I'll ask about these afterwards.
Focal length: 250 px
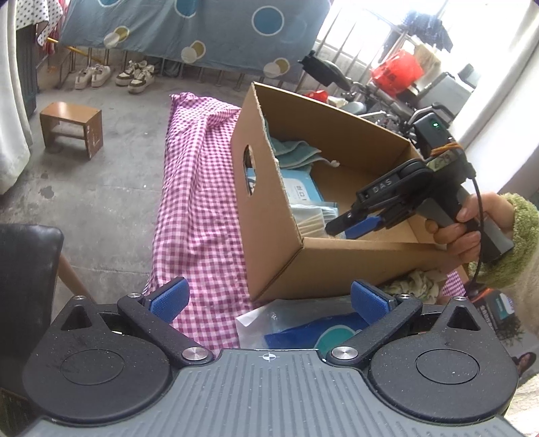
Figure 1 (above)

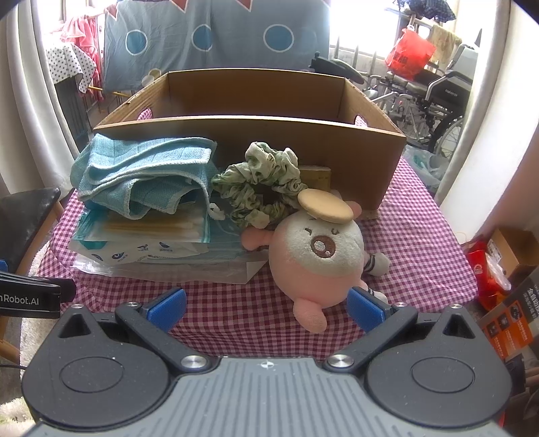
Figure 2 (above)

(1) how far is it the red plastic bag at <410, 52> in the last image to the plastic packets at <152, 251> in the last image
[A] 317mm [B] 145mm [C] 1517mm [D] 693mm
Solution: [C]
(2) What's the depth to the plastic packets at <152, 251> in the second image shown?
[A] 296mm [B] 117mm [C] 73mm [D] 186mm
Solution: [D]
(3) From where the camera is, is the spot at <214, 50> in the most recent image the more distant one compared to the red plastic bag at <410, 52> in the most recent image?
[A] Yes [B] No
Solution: [A]
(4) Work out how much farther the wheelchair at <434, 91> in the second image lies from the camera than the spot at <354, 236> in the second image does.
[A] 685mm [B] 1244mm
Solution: [A]
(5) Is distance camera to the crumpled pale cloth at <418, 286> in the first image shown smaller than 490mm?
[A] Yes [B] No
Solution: [A]
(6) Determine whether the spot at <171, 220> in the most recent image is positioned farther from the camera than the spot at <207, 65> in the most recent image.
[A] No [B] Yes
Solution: [A]
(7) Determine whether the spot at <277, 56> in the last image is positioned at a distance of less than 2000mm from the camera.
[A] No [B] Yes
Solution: [B]
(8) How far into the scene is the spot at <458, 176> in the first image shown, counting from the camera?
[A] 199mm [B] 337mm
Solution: [A]
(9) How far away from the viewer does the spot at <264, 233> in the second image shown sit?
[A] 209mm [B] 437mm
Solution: [A]
